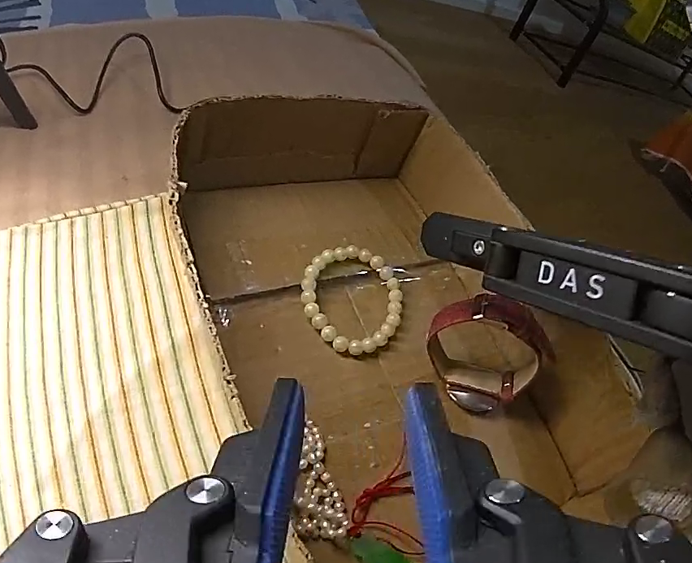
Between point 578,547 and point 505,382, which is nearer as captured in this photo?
point 578,547

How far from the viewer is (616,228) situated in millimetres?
1096

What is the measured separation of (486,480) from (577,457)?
0.198 meters

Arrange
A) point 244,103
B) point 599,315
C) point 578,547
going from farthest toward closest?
1. point 244,103
2. point 599,315
3. point 578,547

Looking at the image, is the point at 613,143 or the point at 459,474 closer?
the point at 459,474

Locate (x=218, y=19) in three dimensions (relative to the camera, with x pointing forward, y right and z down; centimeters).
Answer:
(44.7, -13.0, -26.4)

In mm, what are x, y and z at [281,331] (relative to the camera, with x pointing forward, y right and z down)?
(249, -32, 25)

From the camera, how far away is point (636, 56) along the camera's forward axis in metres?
2.040

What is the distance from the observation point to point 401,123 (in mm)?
312

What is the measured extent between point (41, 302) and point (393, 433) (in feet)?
0.615

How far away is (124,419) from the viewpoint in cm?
20.2

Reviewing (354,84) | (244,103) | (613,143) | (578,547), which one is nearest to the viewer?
(578,547)

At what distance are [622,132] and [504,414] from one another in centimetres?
164.0

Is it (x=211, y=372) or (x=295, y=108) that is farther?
(x=295, y=108)

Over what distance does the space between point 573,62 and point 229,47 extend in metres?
1.489

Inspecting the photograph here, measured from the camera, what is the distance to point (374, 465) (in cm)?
21.8

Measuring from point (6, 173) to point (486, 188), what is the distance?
11.99 inches

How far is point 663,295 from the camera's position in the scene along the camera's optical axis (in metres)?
0.099

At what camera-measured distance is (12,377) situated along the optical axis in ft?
0.634

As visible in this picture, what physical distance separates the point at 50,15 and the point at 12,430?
17.51 inches

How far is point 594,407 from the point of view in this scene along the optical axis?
23.4 cm

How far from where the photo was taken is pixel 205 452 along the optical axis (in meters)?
0.206

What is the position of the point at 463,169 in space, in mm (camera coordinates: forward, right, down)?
(299, 72, -69)
